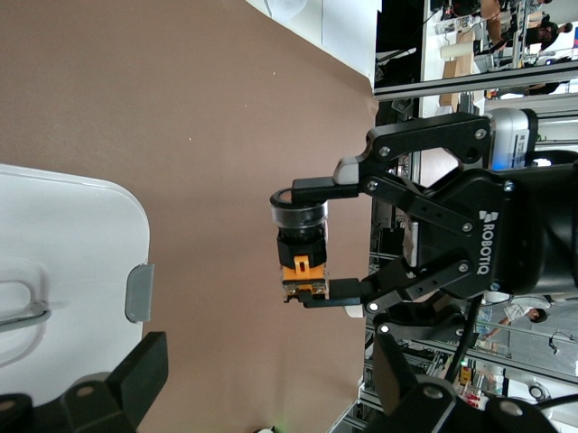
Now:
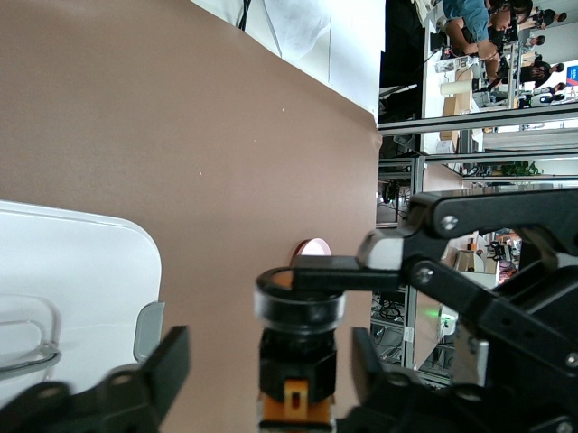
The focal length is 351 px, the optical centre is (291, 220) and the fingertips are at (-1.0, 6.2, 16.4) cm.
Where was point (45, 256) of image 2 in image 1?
[29, 217]
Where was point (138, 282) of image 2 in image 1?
[126, 243]
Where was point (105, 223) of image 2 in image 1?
[90, 185]
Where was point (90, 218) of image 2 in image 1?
[74, 179]
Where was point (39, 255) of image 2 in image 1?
[23, 216]
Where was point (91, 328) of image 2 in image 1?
[81, 288]
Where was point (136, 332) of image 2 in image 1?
[127, 292]
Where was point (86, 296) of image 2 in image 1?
[73, 257]
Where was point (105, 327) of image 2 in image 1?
[94, 286]
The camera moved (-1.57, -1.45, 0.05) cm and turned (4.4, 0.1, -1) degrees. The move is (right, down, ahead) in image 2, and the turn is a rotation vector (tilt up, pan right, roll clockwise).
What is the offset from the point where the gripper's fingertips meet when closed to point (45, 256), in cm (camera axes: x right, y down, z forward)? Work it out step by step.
In image 1: (29, 217)
Lens distortion: small
Without the rotation = (29, 217) rotated by (-4.4, -0.1, 1) degrees = (27, 239)
Shift in x = 27 - 45 = -18 px
Pixels from centre = 27 - 291 = -264 px
Depth = (focal length × move right - pixels from centre × move ahead) / shift = (351 × (-1.57) - (-264) × 0.05) / (-18) = (-551.07 - (-13.2)) / (-18) = -537.87 / (-18) = 29.9 cm
Right of the camera ≈ -21.2 cm
Down from the camera ≈ 3.1 cm
From the fingertips = (right, down, depth) - fingertips = (-21.2, 3.1, 29.9) - (-1.0, 6.2, 16.4) = (-20.2, -3.1, 13.5) cm
Between the fingers? no
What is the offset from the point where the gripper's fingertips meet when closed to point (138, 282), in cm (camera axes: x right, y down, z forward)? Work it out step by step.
In image 1: (126, 243)
Lens distortion: small
Without the rotation = (126, 243) rotated by (-4.4, -0.1, 1) degrees = (123, 267)
Shift in x = 123 - 138 = -15 px
Pixels from centre = 123 - 291 = -168 px
Depth = (focal length × move right - pixels from centre × move ahead) / shift = (351 × (-1.57) - (-168) × 0.05) / (-15) = (-551.07 - (-8.4)) / (-15) = -542.67 / (-15) = 36.2 cm
Right of the camera ≈ -15.9 cm
Down from the camera ≈ 6.5 cm
From the fingertips = (right, down, depth) - fingertips = (-15.9, 6.5, 36.2) - (-1.0, 6.2, 16.4) = (-14.9, 0.3, 19.8) cm
Between the fingers? no
